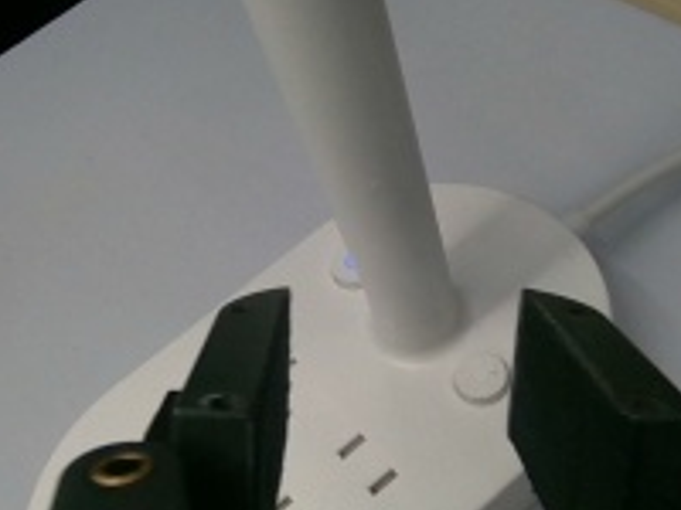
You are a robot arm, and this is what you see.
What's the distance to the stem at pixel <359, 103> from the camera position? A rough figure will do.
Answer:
~0.13 m.
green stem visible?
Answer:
Nope.
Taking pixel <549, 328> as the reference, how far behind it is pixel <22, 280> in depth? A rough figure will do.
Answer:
~0.21 m.
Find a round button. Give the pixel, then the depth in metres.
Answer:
<481, 379>, 0.19 m
